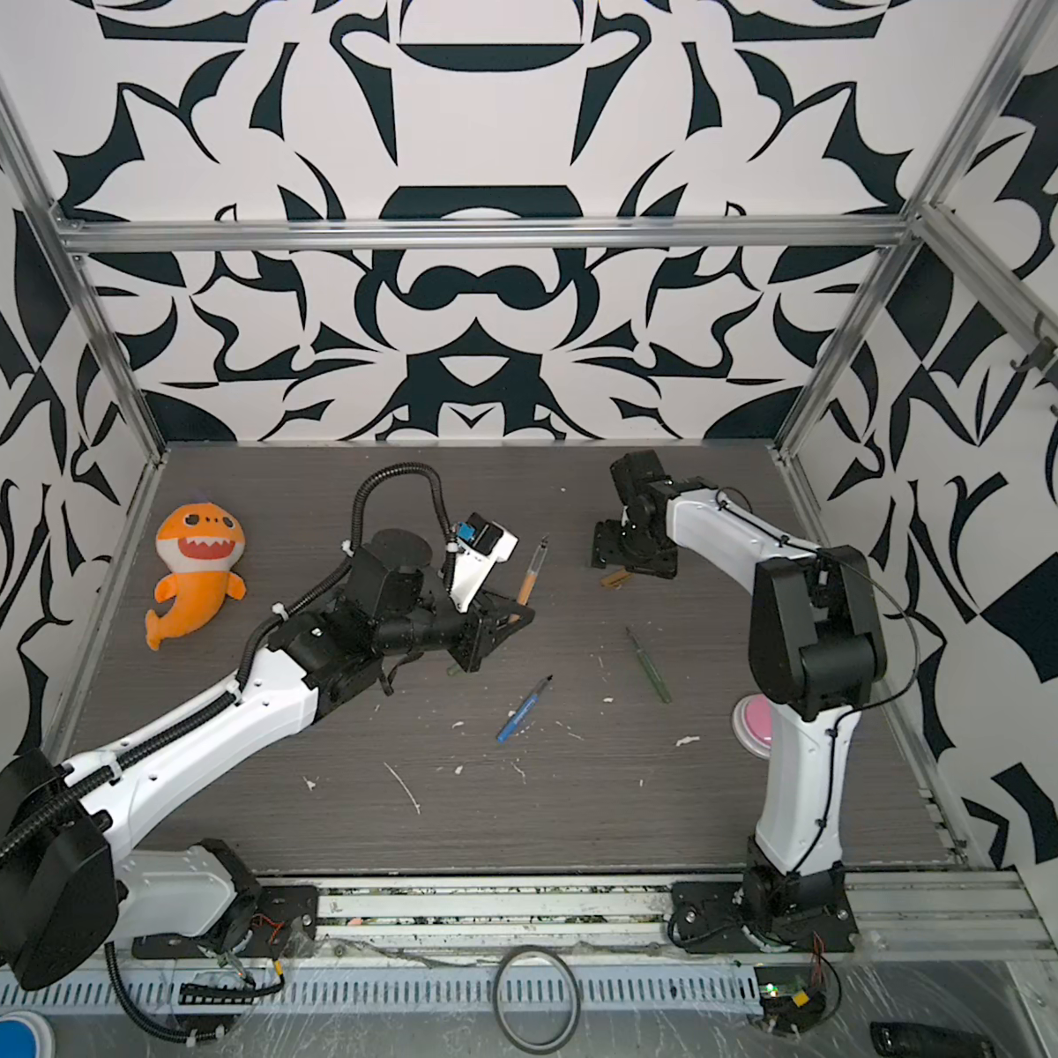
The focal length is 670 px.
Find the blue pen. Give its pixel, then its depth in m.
(524, 709), 0.911 m
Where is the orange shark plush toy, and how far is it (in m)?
(200, 544), 0.988 m
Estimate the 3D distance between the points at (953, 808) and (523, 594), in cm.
67.6
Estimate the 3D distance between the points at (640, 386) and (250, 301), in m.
0.685
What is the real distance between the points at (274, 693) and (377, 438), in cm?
83.0
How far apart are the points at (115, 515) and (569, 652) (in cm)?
82.6
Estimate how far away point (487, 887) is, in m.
0.784
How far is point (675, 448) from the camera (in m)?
1.292
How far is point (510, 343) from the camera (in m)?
1.133
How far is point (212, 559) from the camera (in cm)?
99.4
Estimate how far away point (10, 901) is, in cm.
42.1
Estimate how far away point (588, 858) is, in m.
0.797
